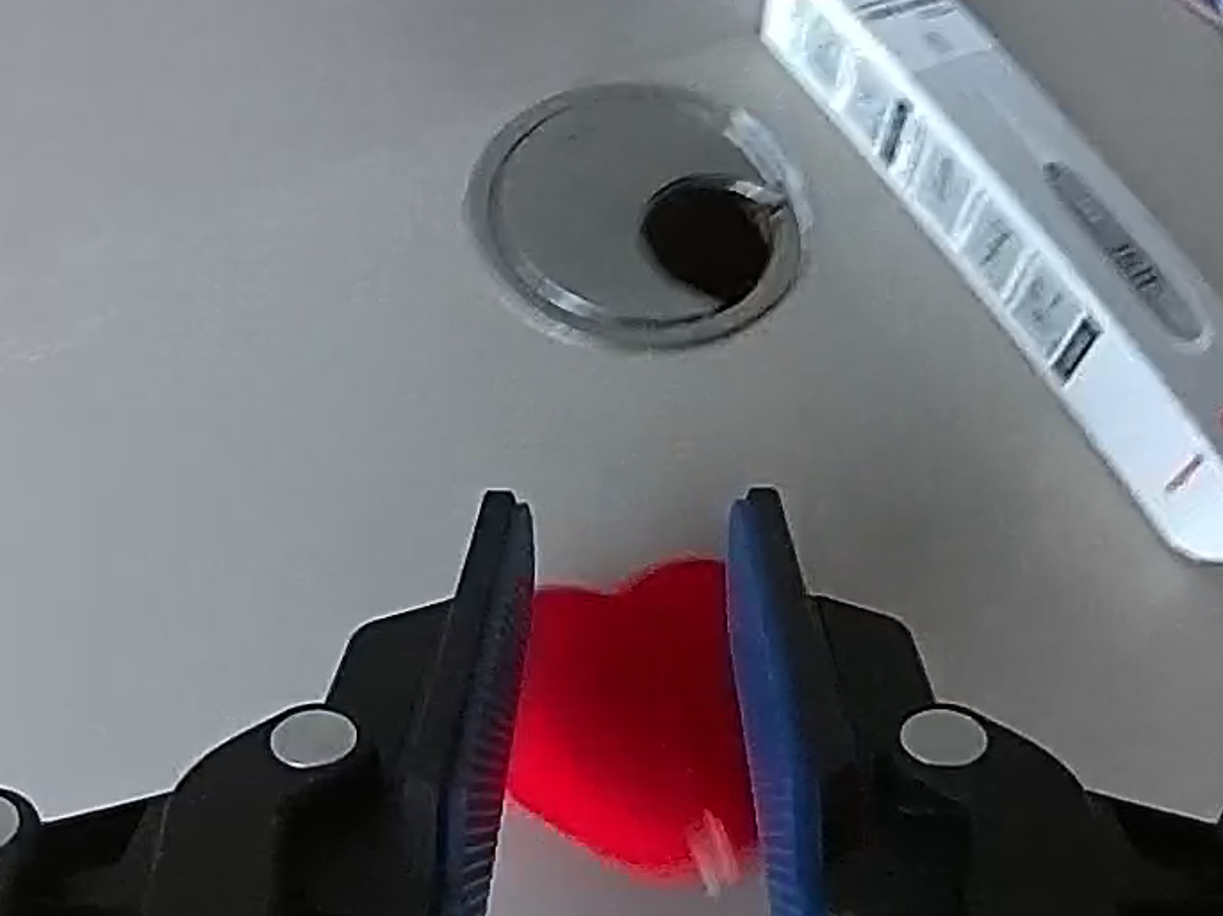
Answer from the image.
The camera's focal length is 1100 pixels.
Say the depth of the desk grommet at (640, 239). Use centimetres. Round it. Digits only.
20
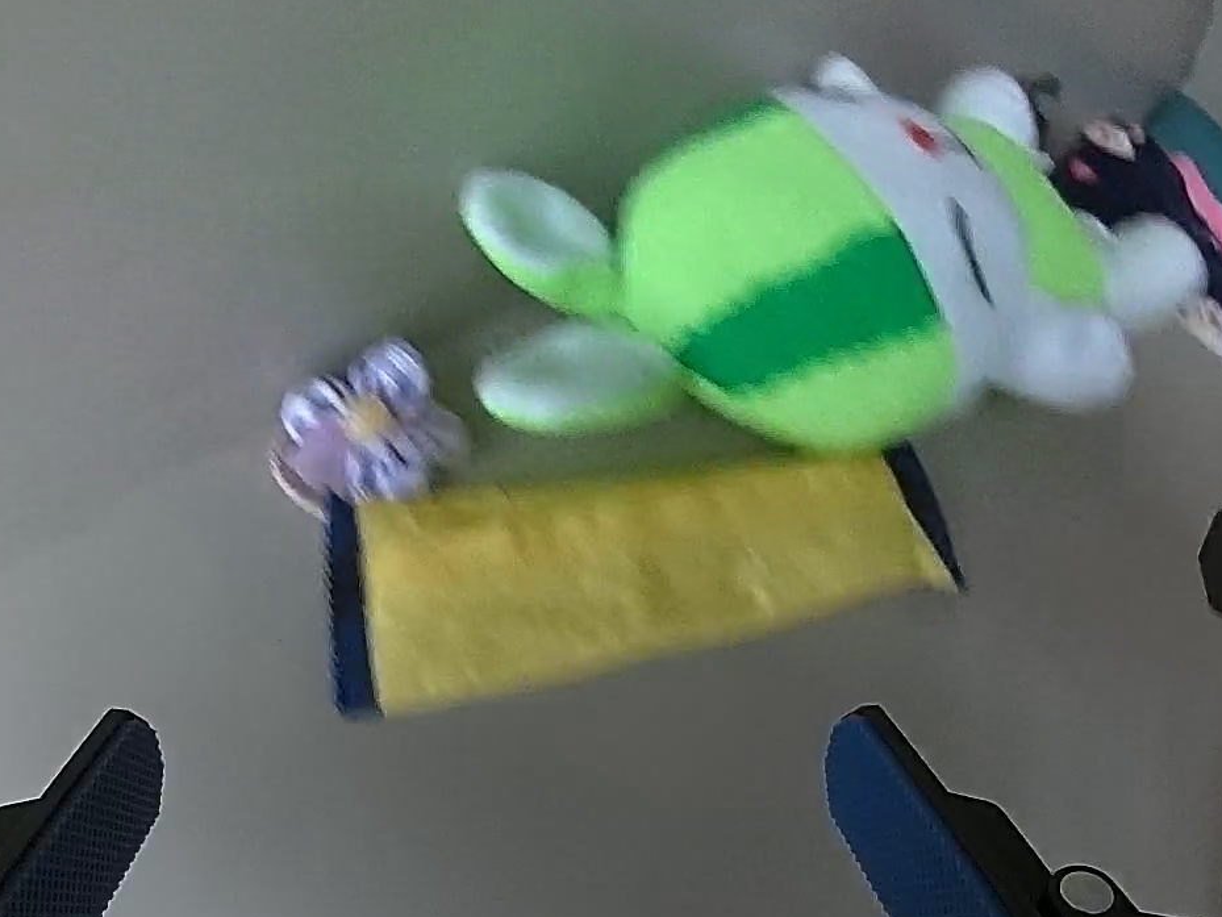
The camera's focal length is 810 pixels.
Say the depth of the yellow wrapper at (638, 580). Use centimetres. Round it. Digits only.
17
